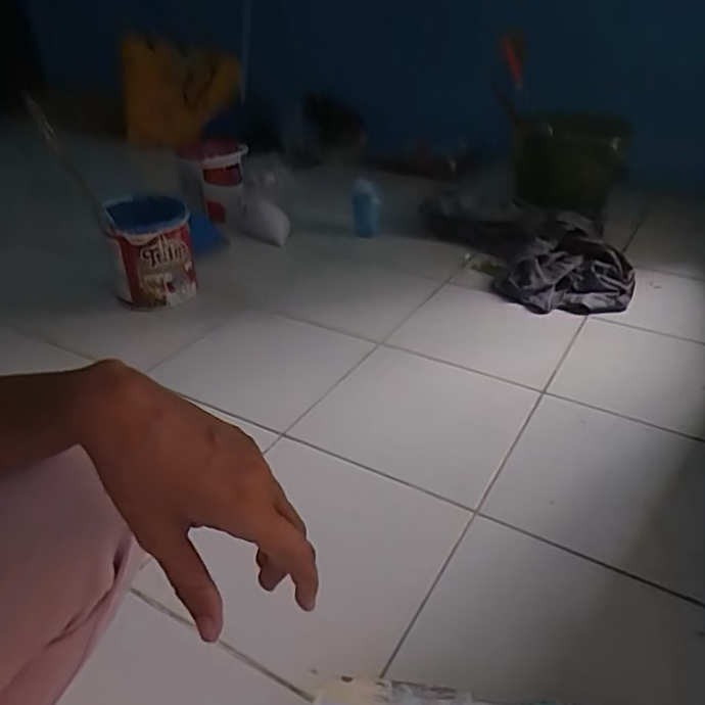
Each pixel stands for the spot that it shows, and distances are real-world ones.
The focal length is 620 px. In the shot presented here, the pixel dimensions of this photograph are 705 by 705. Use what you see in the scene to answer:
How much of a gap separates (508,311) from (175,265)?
2.376 ft

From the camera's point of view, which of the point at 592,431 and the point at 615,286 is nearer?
the point at 592,431

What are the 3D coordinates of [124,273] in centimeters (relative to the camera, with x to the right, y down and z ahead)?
(-48.4, -16.8, 130.9)

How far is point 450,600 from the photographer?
0.745 metres

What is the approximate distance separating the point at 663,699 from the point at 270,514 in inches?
21.92

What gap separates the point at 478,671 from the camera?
0.685m

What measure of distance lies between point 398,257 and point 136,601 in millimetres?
996

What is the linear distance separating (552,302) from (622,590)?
738 mm

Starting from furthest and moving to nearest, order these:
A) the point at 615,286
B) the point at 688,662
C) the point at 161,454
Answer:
1. the point at 615,286
2. the point at 688,662
3. the point at 161,454

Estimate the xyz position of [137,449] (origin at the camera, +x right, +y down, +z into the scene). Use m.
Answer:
(-0.104, 0.047, 0.298)

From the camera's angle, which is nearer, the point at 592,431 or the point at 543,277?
the point at 592,431

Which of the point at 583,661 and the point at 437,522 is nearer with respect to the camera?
the point at 583,661

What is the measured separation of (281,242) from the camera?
5.575 ft

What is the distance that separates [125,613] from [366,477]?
0.350 metres

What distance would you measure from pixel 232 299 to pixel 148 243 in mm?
235

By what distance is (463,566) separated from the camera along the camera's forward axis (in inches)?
30.40

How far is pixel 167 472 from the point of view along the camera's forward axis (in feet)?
0.978

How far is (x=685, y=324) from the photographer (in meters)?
1.235

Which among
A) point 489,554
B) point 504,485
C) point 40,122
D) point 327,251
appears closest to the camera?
point 489,554

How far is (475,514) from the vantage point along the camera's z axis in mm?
823

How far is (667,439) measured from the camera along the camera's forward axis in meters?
0.947

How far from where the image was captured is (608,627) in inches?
27.76

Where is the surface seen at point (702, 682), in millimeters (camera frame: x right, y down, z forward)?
(362, 341, 640)
